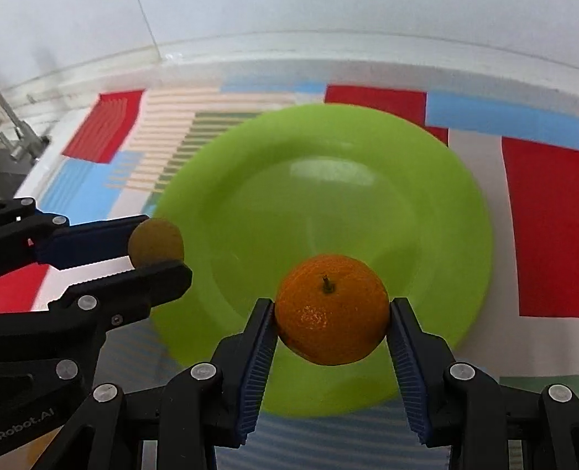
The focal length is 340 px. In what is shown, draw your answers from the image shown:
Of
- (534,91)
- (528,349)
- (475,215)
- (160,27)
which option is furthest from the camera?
(160,27)

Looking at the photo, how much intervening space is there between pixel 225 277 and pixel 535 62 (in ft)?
0.961

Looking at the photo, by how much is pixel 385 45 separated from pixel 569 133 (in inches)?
7.02

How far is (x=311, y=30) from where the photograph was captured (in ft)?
0.824

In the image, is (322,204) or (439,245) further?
(322,204)

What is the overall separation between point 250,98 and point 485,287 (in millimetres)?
245

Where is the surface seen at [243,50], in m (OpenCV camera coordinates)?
(-0.048, -0.171, 0.283)

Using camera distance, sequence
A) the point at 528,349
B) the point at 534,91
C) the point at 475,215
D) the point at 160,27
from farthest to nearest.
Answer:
the point at 160,27 > the point at 534,91 > the point at 475,215 > the point at 528,349

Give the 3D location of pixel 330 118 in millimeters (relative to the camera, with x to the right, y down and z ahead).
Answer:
(30, -89, 246)

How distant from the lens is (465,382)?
65 millimetres

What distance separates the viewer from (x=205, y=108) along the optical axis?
0.302 metres

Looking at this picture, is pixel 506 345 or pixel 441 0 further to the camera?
pixel 441 0

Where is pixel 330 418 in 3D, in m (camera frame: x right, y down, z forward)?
(0.019, 0.096, 0.158)

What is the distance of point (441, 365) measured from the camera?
2.91 inches

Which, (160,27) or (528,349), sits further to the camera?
(160,27)

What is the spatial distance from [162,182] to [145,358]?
143 mm

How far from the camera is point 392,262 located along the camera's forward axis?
0.628ft

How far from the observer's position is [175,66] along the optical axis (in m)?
0.305

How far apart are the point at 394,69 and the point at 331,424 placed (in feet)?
0.848

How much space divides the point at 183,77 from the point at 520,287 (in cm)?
34.7

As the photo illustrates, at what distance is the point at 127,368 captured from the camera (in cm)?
19.1

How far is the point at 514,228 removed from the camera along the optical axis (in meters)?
0.190

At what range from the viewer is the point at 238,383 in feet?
0.249
